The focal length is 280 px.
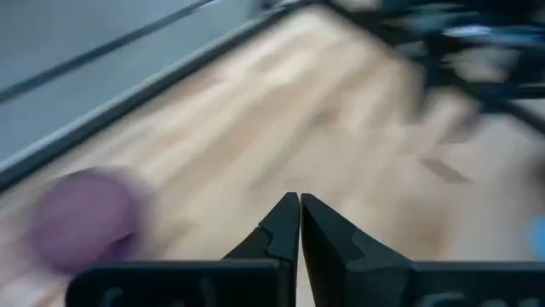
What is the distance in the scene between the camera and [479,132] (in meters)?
0.626

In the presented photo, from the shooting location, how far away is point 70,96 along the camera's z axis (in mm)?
1491

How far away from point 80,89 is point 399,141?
5.543ft

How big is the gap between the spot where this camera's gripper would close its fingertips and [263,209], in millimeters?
315

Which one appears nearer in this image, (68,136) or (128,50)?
(68,136)

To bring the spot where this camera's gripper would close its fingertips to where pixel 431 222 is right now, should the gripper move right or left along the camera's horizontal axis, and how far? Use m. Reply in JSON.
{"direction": "right", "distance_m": 0.257}

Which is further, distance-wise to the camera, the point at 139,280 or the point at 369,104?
the point at 369,104

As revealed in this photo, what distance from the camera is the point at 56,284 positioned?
0.314 metres

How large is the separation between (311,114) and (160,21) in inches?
74.57

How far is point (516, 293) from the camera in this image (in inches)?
1.40

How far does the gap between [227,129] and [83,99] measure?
1.431 m

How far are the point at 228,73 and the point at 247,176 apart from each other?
237 millimetres

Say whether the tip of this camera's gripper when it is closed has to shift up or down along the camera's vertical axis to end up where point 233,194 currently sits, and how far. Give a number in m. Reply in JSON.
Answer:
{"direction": "down", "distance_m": 0.038}

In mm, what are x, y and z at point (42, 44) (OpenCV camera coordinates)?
(-1393, -668, 1634)

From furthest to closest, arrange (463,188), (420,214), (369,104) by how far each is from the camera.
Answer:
(369,104) → (463,188) → (420,214)

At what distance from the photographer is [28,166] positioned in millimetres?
369

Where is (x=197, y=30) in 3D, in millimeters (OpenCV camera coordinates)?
(-559, -917, 1997)

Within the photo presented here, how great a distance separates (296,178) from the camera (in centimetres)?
45.9

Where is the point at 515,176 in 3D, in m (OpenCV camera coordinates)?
(0.504, 0.041, 0.571)

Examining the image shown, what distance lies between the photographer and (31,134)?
133.5 centimetres

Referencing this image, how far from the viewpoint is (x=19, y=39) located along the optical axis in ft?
5.310

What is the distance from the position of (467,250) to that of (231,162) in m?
0.416

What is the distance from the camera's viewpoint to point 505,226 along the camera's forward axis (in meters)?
0.493

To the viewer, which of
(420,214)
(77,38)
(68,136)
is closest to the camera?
(68,136)

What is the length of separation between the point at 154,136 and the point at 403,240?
0.432 m

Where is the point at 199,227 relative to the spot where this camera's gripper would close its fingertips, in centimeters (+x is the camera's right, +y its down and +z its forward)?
(-11.5, 7.9, 27.4)
